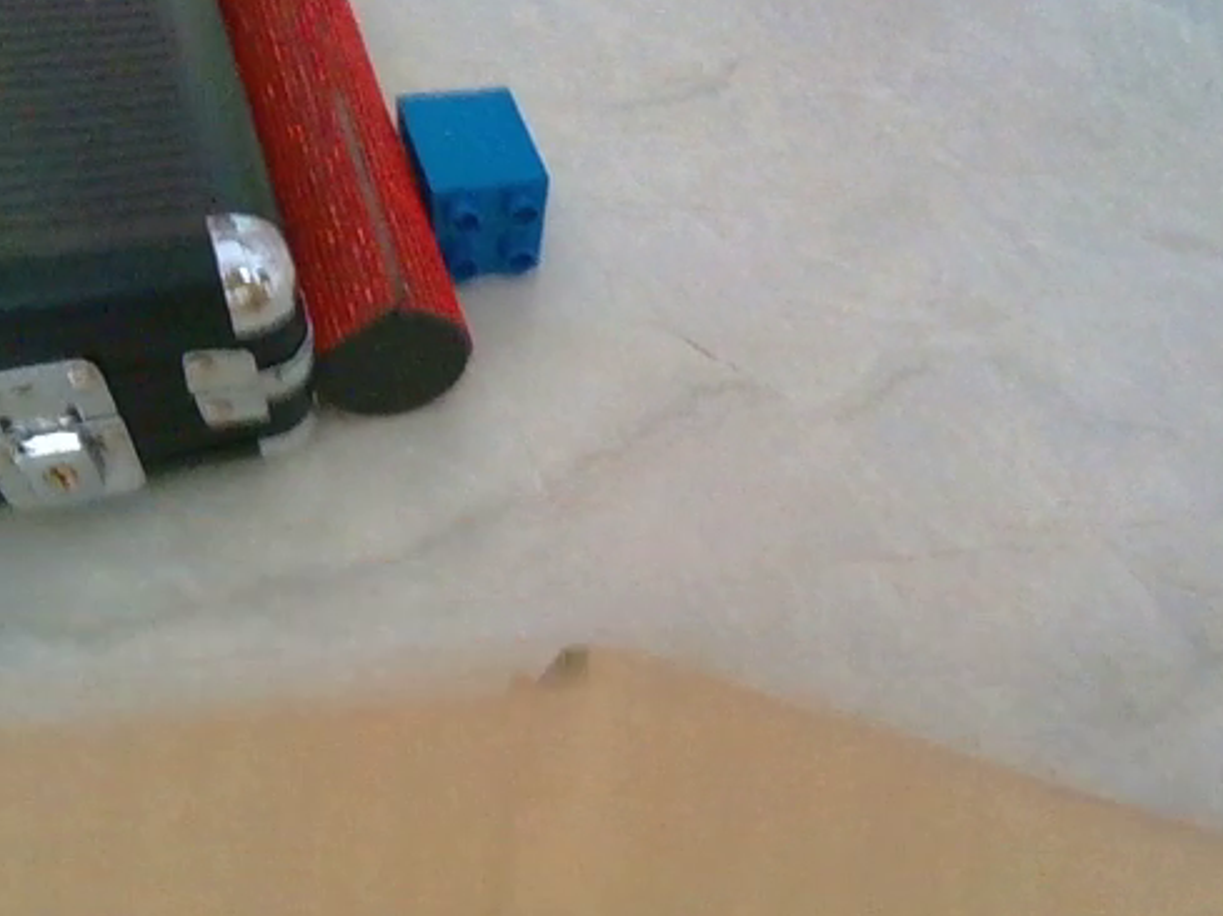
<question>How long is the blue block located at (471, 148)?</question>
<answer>2.0 in</answer>
